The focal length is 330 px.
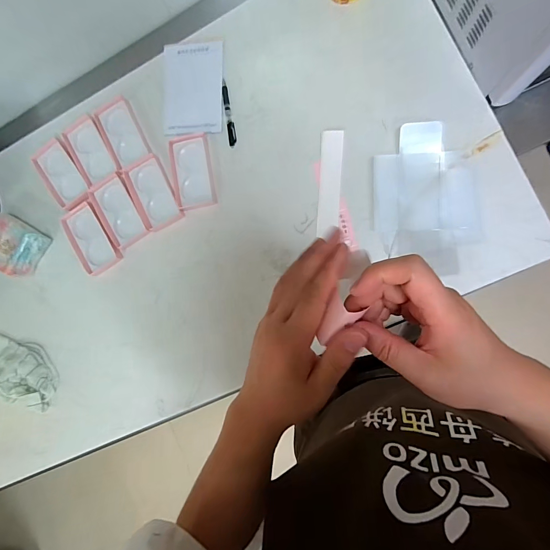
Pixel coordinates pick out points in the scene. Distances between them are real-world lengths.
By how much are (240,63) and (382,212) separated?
1.383 feet

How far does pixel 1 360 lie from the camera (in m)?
0.733

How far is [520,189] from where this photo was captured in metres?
0.589

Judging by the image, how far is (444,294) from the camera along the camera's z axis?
218mm

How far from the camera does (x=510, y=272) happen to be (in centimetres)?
59.0

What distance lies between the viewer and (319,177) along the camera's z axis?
0.651 meters

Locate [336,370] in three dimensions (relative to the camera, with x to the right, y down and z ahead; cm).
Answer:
(4.7, 7.4, 25.4)

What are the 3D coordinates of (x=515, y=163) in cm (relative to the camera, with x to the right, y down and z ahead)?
(43.0, -20.0, 59.0)

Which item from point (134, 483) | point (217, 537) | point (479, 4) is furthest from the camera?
point (134, 483)

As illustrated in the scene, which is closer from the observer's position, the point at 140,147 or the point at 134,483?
the point at 140,147

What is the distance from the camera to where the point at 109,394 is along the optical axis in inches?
28.59

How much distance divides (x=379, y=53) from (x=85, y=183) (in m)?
0.664

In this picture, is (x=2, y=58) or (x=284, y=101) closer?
(x=284, y=101)

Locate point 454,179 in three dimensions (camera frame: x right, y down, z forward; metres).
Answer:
(0.332, -0.177, 0.610)

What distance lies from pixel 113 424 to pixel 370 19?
0.989 m

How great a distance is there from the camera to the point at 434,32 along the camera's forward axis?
607mm

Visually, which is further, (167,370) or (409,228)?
(167,370)

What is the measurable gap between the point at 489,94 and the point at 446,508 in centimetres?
65.3

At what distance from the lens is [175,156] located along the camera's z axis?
2.267 ft

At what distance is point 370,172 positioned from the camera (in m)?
0.621

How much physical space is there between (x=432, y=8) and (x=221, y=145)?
1.531 ft

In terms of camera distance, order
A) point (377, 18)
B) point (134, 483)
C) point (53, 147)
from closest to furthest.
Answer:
point (377, 18), point (53, 147), point (134, 483)

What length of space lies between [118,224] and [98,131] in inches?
8.24
